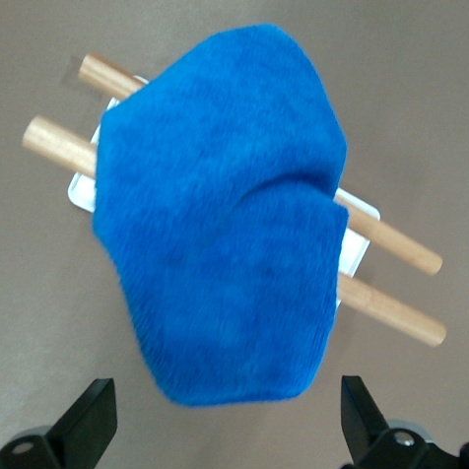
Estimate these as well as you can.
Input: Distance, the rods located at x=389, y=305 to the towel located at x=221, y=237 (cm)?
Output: Around 12.3 centimeters
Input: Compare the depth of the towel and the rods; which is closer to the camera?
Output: The towel
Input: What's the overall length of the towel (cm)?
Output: Around 15.8 centimeters
